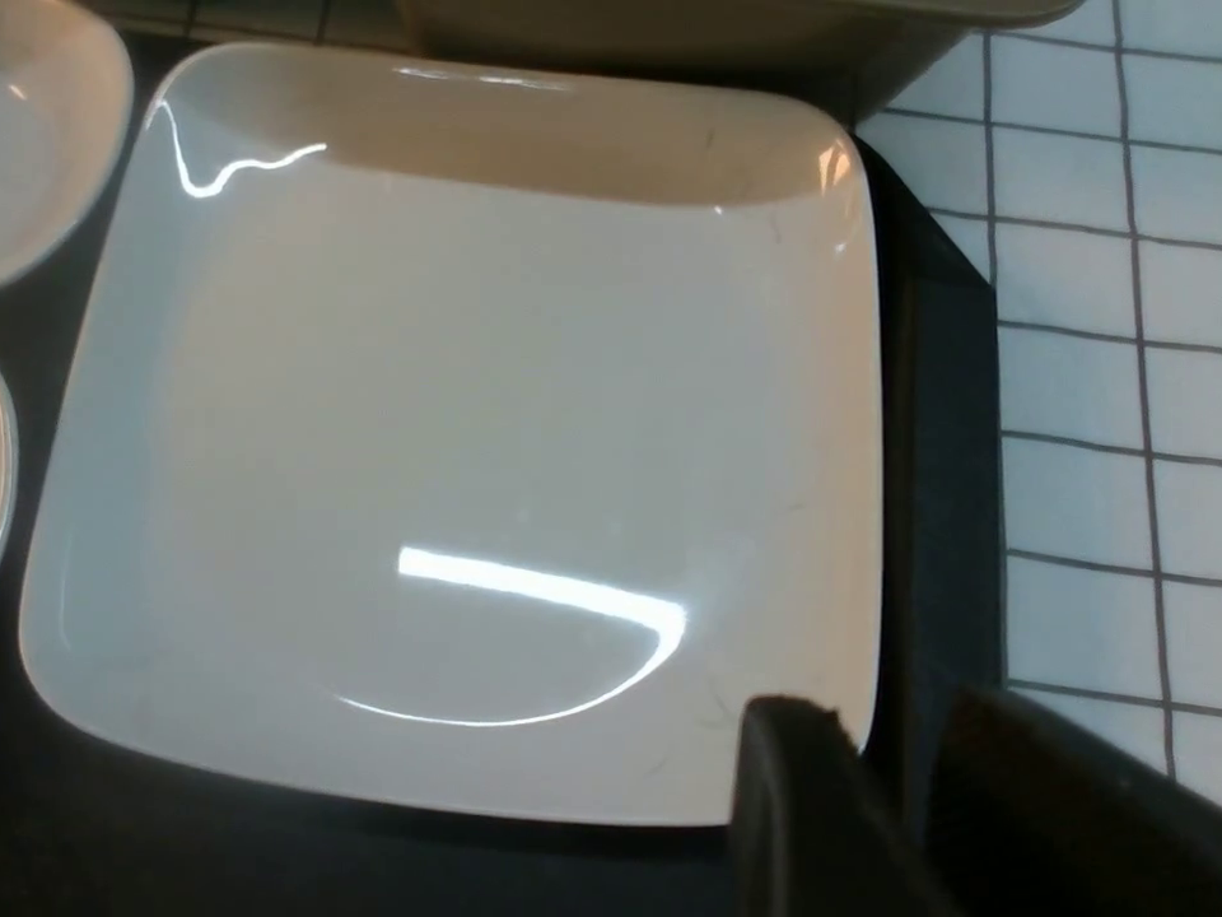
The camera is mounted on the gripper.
[request] What's the range from the camera to the plate seen at (458, 517), in inches?
[reply] About 13.8 in
[request] In this image, is the plate seen at (458, 517) narrower than 5 in? Answer yes or no.
[reply] No
